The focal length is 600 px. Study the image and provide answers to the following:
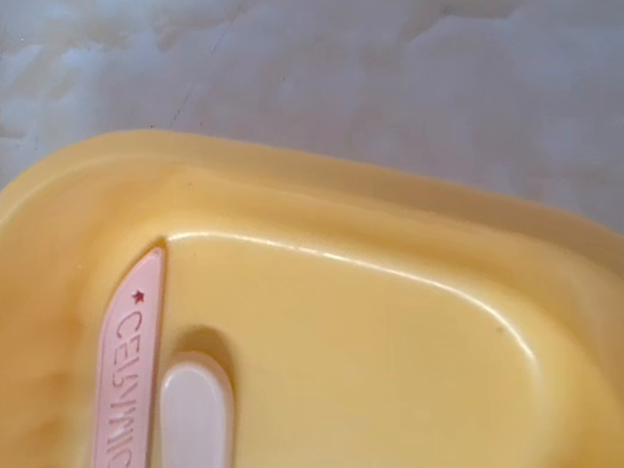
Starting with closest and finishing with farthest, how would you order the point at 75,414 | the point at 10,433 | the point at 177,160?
the point at 177,160 < the point at 10,433 < the point at 75,414

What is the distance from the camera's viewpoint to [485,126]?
0.606 ft

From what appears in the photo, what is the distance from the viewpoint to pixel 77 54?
188 millimetres

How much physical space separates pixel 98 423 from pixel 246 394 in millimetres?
50

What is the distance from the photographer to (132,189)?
0.492 ft

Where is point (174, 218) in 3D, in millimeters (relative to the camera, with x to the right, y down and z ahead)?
(-43, -5, 180)

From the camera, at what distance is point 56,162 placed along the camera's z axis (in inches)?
4.99

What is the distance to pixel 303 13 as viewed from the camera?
0.187 metres

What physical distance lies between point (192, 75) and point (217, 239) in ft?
0.157

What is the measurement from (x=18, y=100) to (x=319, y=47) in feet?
0.323

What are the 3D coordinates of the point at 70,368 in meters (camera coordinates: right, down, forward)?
(-0.078, 0.040, 0.179)

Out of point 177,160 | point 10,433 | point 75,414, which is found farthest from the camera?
point 75,414

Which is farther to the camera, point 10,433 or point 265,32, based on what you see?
point 265,32

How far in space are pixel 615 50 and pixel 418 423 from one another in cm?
10.6

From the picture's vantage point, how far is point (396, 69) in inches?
7.33

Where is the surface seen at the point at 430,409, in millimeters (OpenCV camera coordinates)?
(32, 48, 181)

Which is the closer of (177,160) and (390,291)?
(177,160)

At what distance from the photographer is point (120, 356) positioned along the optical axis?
0.598 feet

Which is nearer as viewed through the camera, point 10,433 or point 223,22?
point 10,433

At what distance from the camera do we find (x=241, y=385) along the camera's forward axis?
0.184m

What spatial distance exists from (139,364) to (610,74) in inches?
5.93

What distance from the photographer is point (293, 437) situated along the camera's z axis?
0.182 m

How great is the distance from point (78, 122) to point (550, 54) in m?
0.137
